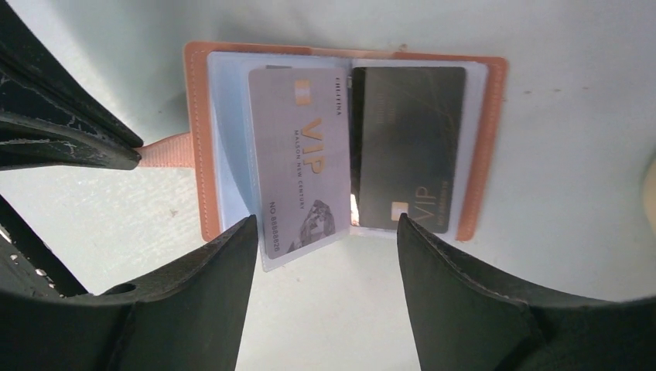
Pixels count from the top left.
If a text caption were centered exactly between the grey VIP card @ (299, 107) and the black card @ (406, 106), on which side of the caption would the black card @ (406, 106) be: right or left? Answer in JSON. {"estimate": "right"}
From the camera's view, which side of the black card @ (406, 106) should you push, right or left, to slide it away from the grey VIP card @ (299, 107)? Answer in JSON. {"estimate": "left"}
